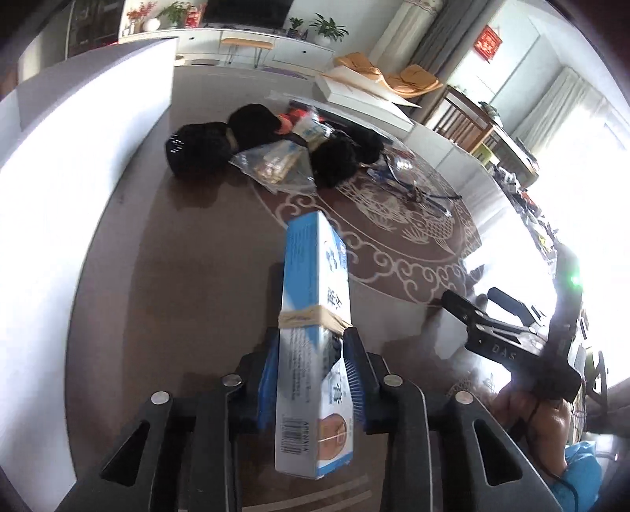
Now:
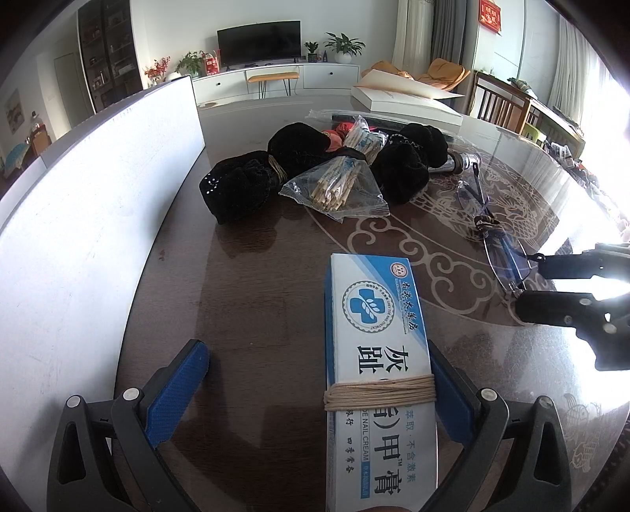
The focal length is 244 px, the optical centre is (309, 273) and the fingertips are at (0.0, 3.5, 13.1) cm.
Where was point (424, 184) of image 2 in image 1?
[351, 176]
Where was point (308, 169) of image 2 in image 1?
[256, 146]
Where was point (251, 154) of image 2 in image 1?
[213, 124]
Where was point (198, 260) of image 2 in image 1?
[151, 208]
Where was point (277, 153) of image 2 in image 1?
[234, 127]
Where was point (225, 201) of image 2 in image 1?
[184, 160]
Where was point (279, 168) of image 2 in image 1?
[234, 140]
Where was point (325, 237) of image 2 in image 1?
[259, 204]
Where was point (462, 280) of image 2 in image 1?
[365, 256]
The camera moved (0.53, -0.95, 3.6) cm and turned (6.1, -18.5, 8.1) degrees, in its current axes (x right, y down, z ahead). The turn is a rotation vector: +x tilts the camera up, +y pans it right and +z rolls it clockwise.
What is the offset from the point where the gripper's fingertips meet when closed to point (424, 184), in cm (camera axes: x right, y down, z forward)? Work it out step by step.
In image 1: (351, 176)
Lens distortion: too large to triangulate
Estimated depth ≈ 16.3 cm
Right of the camera ≈ 8.8 cm
Down from the camera ≈ -6.8 cm
Offset = (right, down, depth) − fingertips = (8.8, -6.8, 16.3) − (0.0, 3.5, 13.1) = (8.8, -10.3, 3.2) cm
Is that point where the fingertips would close? no
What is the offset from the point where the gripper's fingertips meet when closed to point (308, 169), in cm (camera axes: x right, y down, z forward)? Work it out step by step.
In image 1: (256, 146)
Lens distortion: too large to triangulate
Estimated depth ≈ 16.8 cm
Right of the camera ≈ -0.1 cm
Down from the camera ≈ -7.6 cm
Offset = (right, down, depth) − fingertips = (-0.1, -7.6, 16.8) − (0.0, 3.5, 13.1) = (-0.1, -11.1, 3.7) cm
Is that point where the fingertips would close? no
